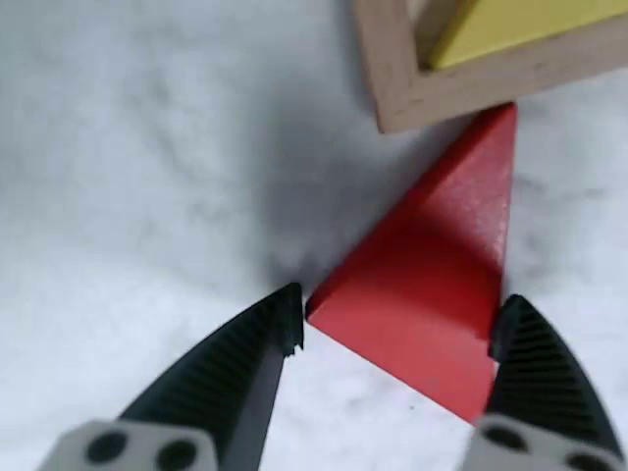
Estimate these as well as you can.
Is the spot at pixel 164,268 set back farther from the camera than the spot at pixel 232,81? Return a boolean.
True
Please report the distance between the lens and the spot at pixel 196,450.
About 72 millimeters.
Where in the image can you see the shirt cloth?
Can't see any shirt cloth.
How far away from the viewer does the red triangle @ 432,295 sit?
About 126 millimeters.
